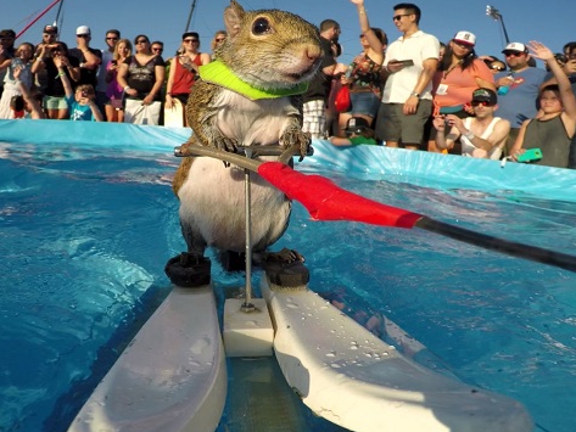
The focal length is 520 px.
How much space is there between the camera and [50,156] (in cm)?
684

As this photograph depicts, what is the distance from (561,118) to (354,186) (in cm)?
267

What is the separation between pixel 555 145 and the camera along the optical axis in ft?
21.0

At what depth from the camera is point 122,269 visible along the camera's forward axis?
2.76 meters

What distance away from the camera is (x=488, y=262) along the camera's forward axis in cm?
325

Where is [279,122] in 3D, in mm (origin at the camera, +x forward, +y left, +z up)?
(2130, 36, 385)

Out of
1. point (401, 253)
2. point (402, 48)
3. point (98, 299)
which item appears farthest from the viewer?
point (402, 48)

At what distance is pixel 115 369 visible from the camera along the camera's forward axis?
119 cm

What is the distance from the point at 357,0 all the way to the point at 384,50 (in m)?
1.02

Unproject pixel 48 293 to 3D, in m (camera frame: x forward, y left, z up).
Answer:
(2.20, 1.04, -0.34)

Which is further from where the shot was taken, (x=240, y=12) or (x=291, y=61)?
(x=240, y=12)

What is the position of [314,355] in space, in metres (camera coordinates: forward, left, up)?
(1.34, -0.07, -0.36)

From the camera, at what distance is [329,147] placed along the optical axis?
7677 millimetres

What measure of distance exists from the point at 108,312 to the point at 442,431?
1580 mm

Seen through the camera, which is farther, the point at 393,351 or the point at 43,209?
the point at 43,209

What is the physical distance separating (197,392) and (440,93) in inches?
269

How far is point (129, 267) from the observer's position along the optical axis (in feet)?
9.19

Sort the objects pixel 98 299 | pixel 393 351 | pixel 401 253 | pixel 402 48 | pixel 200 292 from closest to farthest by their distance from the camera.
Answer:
pixel 393 351 < pixel 200 292 < pixel 98 299 < pixel 401 253 < pixel 402 48

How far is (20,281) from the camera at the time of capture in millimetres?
2287

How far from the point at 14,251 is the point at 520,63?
7229 millimetres

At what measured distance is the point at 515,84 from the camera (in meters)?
7.46

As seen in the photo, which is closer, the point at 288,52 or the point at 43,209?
the point at 288,52

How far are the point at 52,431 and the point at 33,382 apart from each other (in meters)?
0.27
